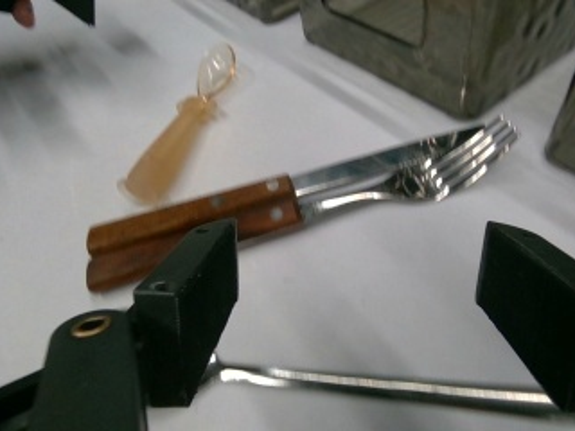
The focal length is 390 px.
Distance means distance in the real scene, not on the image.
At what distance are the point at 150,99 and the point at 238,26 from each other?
103 millimetres

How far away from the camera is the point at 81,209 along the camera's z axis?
0.218 metres

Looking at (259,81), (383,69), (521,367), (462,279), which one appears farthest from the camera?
(259,81)

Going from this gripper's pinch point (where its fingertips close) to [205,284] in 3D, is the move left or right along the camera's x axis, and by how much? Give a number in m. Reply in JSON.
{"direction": "left", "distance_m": 0.034}

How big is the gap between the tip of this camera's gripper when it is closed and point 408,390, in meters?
0.059

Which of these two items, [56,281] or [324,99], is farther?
[324,99]

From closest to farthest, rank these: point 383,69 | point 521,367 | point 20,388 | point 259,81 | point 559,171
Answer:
point 20,388 → point 521,367 → point 559,171 → point 383,69 → point 259,81

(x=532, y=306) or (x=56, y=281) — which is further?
(x=56, y=281)

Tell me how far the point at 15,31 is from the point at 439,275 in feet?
1.466

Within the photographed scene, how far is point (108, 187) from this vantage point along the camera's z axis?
22.5cm

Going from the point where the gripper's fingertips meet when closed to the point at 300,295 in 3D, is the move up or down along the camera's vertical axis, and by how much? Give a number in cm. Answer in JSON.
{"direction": "down", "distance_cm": 2.4}

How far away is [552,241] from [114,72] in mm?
312

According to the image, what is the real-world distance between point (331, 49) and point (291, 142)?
0.299 feet

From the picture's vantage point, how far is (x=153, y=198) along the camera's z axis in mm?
206

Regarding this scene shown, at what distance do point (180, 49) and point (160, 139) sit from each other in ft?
0.421

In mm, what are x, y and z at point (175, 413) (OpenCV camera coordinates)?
(-39, 70, 140)

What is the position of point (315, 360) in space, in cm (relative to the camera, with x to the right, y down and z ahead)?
(1.0, 5.3, 14.2)

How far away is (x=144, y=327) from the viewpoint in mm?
70

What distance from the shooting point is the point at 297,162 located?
207 mm

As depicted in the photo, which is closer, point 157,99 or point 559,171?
point 559,171

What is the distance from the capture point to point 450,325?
0.456 ft

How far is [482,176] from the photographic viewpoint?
0.585 ft

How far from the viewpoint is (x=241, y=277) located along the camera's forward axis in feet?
0.560

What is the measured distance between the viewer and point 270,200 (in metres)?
0.182

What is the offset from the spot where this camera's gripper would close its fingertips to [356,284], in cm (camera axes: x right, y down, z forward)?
(1.0, 1.9, 4.6)

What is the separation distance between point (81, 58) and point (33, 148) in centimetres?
11.0

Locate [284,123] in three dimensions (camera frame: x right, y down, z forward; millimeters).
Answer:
(-1, -54, 230)
